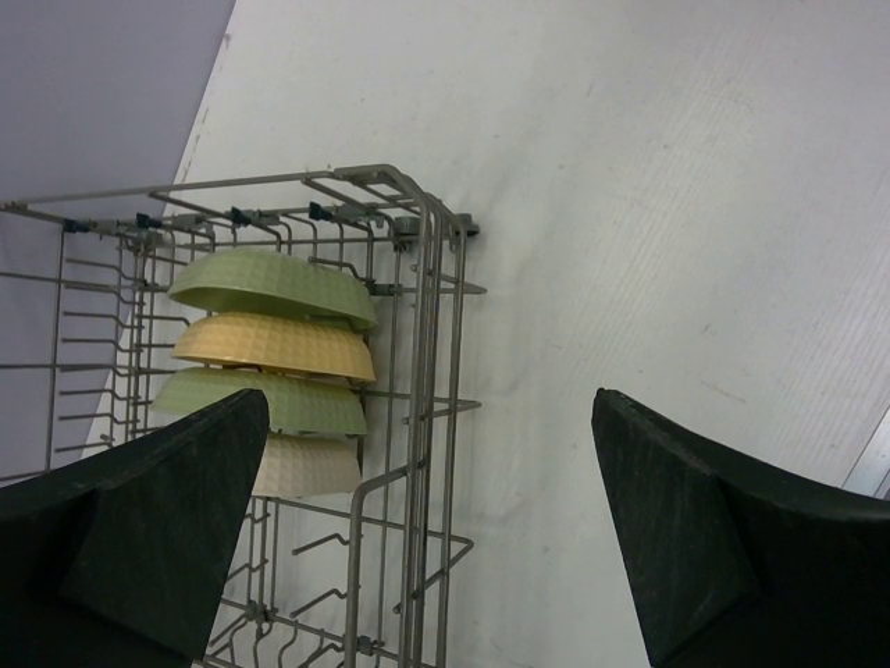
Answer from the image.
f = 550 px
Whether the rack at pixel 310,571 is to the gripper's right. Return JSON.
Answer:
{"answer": false}
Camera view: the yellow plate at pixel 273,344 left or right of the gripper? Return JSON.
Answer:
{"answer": "left"}
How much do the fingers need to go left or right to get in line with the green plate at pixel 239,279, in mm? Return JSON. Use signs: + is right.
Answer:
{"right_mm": -126}
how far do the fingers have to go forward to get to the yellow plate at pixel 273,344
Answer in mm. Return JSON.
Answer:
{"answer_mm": 140}
